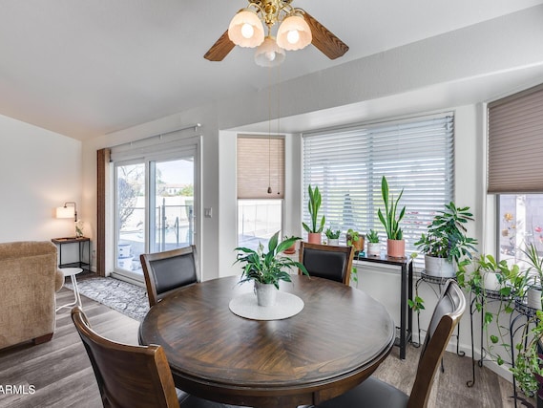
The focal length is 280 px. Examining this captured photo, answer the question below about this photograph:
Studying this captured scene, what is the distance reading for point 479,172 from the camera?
228 cm

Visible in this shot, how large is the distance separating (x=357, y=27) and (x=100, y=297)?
4160mm

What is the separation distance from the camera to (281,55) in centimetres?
161

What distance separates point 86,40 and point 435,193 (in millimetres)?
3343

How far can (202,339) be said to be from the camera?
1.11m

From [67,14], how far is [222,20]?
4.08ft

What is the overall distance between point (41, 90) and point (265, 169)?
2.94m

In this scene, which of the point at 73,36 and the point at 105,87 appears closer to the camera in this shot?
the point at 73,36

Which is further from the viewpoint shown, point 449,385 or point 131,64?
point 131,64

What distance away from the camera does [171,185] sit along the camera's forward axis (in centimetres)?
404

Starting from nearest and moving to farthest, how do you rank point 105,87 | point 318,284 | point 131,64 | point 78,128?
point 318,284
point 131,64
point 105,87
point 78,128

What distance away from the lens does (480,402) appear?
70.5 inches

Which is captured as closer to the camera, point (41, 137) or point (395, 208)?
point (395, 208)

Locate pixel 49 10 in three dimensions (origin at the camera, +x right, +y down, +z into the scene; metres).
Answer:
(-1.69, -1.47, 2.16)

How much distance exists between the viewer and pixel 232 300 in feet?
5.01

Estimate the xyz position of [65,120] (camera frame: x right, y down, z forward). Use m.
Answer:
(-3.20, -1.29, 4.42)

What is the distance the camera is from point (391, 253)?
2477 millimetres

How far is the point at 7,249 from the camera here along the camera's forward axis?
2.33 meters

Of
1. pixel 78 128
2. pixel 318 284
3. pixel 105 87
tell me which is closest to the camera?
pixel 318 284

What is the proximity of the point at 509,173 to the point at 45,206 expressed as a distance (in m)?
6.41

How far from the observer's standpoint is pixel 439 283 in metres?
2.23

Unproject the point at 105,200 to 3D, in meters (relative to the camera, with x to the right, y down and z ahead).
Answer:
(-2.77, -0.06, 4.74)

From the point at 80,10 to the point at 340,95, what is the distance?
6.85 ft
